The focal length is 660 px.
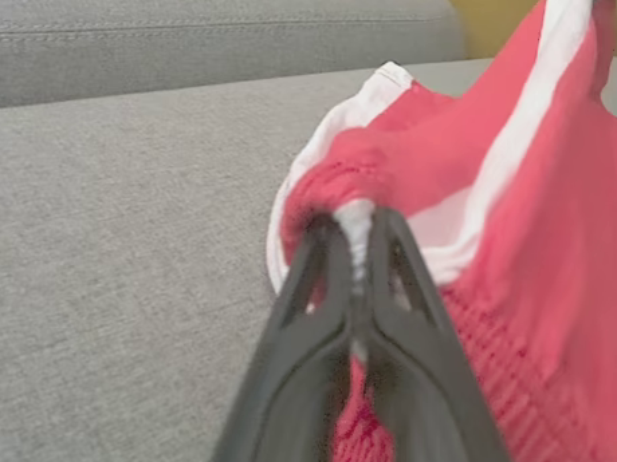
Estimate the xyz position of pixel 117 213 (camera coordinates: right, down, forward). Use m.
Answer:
(-0.068, -0.006, 0.239)

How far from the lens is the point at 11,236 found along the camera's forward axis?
0.218 meters

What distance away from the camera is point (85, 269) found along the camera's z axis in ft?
0.697

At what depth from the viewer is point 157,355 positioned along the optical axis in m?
0.193

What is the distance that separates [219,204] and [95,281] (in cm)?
6.0

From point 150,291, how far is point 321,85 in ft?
0.688

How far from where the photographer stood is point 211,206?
251mm

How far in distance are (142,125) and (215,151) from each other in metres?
0.040

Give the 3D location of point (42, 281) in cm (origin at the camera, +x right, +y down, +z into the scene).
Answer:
(-8.0, 1.5, 20.5)

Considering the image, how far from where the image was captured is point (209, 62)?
0.482 m

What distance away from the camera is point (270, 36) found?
1.662 ft

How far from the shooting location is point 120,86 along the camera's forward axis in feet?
1.471

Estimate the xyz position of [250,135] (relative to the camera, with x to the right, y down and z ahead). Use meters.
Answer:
(-0.027, -0.044, 0.304)

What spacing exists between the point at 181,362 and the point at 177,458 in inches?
1.18

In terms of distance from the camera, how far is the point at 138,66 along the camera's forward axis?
0.454 metres

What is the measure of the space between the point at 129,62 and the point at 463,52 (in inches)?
14.76

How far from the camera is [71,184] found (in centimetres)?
24.7

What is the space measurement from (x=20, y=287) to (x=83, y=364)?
36 mm
